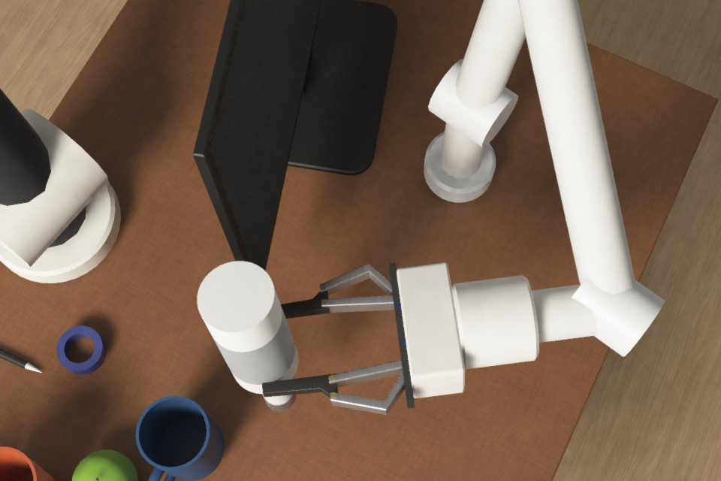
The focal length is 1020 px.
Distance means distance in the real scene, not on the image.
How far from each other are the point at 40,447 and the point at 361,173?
45.1 centimetres

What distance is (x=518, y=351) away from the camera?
85.3 cm

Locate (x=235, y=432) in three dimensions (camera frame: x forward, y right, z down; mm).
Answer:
(1065, -130, 199)

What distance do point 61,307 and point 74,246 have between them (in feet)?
0.23

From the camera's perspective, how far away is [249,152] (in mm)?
831

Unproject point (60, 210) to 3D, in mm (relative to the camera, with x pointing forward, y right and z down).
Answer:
(1016, -297, -29)

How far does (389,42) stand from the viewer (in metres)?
1.20

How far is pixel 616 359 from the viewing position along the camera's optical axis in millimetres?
1875

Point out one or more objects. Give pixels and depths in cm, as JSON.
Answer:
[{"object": "monitor", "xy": [271, 101], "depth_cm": 89.7}, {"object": "bottle", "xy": [249, 328], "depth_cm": 77.1}]

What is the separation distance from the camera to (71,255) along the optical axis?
1.09 meters

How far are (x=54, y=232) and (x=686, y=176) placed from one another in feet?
4.43

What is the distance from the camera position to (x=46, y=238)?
3.346ft

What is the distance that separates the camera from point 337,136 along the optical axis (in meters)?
1.16

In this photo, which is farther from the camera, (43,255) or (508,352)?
(43,255)

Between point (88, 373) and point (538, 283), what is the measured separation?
1.611 feet

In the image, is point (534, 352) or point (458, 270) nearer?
point (534, 352)

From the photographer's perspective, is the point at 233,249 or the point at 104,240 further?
the point at 104,240

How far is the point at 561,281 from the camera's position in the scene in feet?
3.66
